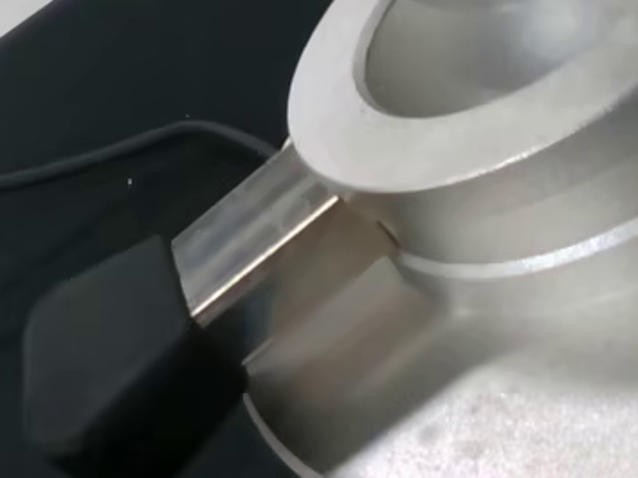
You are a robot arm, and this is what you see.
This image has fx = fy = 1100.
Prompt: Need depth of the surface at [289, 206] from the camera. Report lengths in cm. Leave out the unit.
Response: 16

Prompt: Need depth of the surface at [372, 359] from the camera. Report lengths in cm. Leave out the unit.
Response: 17

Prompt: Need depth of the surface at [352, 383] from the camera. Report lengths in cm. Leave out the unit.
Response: 16

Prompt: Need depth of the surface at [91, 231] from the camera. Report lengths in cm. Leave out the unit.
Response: 47

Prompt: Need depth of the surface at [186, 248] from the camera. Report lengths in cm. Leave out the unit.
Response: 17

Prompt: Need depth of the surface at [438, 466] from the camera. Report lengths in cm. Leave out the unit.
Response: 14

